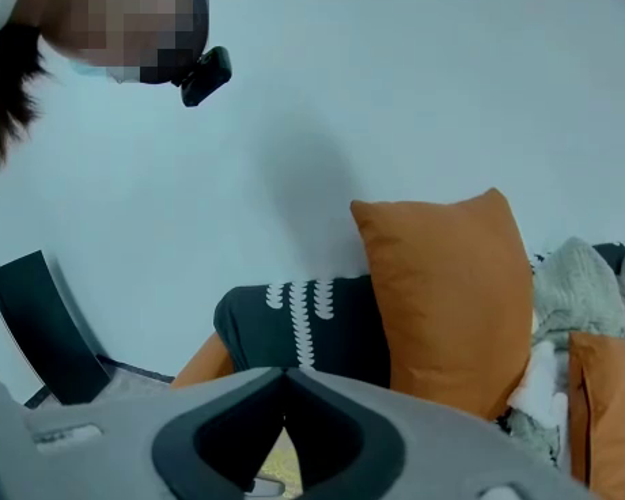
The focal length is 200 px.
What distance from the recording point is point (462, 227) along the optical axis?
1.058 ft

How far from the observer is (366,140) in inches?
16.48

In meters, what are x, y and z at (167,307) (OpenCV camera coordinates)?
(-0.526, 0.207, 0.622)

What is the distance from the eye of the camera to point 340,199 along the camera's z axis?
1.524 feet

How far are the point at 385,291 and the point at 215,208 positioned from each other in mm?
445

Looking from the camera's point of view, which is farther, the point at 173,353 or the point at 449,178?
the point at 173,353

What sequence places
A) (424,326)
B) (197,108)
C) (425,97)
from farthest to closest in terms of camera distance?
1. (197,108)
2. (425,97)
3. (424,326)

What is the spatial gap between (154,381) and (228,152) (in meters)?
1.210

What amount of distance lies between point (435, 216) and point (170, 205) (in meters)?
0.644

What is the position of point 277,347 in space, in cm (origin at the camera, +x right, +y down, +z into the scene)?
(-8.8, 25.6, 49.9)

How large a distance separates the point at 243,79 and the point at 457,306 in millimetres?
624

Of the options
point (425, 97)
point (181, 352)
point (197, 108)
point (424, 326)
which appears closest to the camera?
point (424, 326)

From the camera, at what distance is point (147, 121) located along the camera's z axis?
427 millimetres

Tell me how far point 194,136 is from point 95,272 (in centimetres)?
80.2

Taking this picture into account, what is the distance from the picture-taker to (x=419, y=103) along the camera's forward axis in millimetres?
378

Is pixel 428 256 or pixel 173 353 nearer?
pixel 428 256

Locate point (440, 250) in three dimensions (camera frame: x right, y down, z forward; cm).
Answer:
(20.4, -0.1, 30.6)

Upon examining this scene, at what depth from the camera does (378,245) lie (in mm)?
341

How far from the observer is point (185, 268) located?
0.562 m

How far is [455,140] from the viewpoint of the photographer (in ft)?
1.285

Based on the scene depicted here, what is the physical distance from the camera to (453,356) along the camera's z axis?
0.894 feet

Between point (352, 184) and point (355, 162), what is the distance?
4.8cm

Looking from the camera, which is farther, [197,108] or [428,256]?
[197,108]
